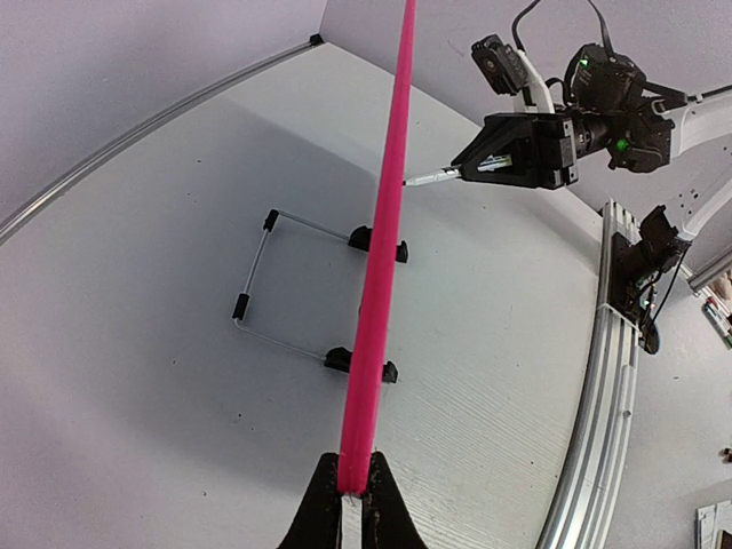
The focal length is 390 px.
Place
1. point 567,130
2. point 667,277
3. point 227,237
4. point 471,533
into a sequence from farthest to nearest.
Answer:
point 667,277, point 227,237, point 471,533, point 567,130

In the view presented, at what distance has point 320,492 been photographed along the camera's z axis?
0.072 meters

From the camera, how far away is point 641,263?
1.782ft

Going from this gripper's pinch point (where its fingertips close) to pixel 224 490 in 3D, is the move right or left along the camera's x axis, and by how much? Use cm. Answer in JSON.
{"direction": "left", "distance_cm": 11.7}

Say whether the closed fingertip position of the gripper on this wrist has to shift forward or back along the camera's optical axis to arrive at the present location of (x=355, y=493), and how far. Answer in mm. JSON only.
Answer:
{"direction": "back", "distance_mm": 23}

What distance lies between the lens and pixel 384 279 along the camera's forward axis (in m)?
0.083

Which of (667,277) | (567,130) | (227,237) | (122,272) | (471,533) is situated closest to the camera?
(567,130)

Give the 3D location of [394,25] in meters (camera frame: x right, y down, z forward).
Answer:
(0.078, -0.499, 0.698)

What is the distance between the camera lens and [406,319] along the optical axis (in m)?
0.439

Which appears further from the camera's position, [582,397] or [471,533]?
[582,397]

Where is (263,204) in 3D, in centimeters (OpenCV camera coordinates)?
(-11.6, -7.9, 47.4)

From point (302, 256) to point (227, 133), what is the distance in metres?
0.237

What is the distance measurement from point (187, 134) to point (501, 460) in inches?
23.16

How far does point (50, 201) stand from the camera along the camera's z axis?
39.3 cm

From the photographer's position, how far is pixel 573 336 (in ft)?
1.630

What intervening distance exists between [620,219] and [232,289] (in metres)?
0.742

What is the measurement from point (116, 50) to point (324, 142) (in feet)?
1.097

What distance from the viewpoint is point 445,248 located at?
1.684ft

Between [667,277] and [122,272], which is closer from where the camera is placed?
[122,272]

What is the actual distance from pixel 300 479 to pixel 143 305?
0.765 ft

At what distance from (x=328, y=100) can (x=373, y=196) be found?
0.229 m

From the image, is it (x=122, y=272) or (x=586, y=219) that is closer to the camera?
(x=122, y=272)

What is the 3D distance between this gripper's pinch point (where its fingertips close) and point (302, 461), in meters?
0.270

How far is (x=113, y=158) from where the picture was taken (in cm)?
45.2

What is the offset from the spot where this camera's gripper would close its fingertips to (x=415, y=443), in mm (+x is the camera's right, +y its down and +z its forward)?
(60, 125, 269)

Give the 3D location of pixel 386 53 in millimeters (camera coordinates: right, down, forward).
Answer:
(64, -460, 749)

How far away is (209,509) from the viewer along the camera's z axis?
0.918ft
